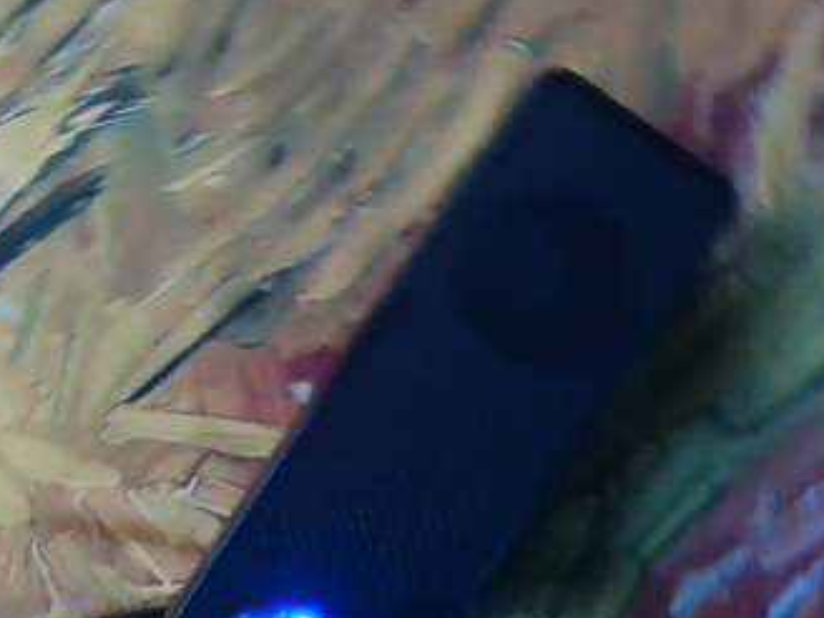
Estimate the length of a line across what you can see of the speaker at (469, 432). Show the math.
True span ≈ 5.7 cm
Edge pixels: (348, 349), (548, 487)
Span in pixels = √((548 - 348)² + (487 - 349)²) = 243 px
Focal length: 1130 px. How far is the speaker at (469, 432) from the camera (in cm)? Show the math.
Distance = focal length · true span / span in pixels = 1130 · 5.7 / 243 = 26.5 cm
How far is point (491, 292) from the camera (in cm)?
26.3
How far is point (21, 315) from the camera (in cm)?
32.3
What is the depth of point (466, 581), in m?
0.264
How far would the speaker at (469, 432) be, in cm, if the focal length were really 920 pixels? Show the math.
Distance = focal length · true span / span in pixels = 920 · 5.7 / 243 = 21.6 cm
